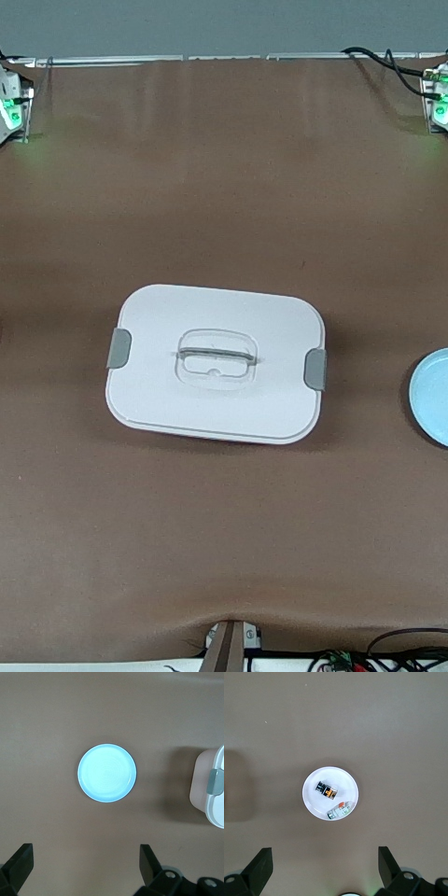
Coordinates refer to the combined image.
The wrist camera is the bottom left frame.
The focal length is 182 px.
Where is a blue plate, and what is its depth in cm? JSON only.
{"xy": [106, 773], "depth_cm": 58.9}
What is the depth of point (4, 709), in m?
0.559
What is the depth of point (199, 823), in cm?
62.6
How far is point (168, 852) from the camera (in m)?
0.639
